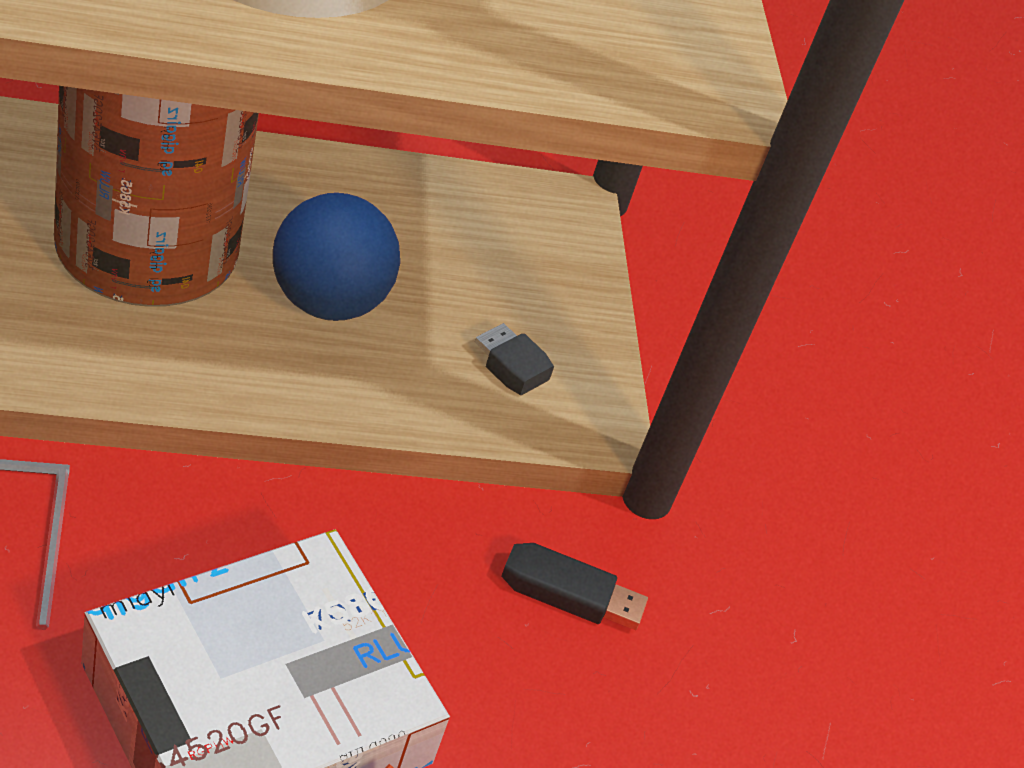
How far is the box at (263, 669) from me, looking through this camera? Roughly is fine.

Approx. 50 cm.

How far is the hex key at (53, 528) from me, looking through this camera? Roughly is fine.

Approx. 55 cm.

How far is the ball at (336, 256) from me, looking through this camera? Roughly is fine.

Approx. 59 cm.

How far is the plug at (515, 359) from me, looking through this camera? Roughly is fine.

Approx. 62 cm.

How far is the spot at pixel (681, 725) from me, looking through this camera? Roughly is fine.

Approx. 55 cm.

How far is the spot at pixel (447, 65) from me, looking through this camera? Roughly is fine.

Approx. 49 cm.

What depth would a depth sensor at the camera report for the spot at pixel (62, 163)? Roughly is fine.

Approx. 58 cm.

